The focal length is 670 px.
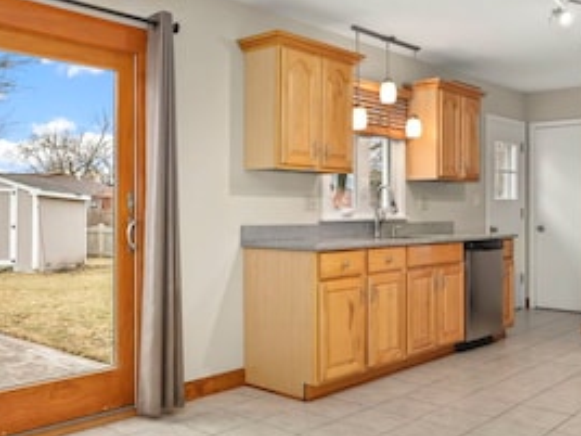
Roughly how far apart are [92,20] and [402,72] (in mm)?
3204

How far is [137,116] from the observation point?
3869 millimetres

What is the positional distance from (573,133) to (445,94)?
237 cm

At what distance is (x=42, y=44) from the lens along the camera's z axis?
348 centimetres

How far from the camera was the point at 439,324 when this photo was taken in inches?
204

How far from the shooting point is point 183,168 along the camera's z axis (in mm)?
4077

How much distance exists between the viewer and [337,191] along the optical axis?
5.40m

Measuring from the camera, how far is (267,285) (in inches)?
172

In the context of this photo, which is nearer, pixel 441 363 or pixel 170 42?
pixel 170 42

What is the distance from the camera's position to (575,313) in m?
7.49

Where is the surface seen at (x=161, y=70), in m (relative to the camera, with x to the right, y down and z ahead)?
(-0.72, -0.82, 3.73)

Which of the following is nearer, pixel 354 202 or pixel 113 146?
pixel 113 146

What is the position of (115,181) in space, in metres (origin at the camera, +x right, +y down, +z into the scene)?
(-1.00, -0.21, 3.82)

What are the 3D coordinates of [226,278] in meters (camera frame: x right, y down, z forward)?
(-0.42, 0.40, 4.37)

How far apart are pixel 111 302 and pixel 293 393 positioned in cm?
126

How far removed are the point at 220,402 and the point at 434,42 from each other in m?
3.48

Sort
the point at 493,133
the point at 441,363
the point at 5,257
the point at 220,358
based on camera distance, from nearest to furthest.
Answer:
the point at 5,257 < the point at 220,358 < the point at 441,363 < the point at 493,133

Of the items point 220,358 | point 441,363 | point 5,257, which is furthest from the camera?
point 441,363

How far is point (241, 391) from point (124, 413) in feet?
2.75

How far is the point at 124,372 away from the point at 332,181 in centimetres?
230

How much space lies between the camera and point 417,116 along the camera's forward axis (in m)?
6.07

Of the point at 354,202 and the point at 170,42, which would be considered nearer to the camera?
the point at 170,42

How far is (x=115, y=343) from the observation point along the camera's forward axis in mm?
3813
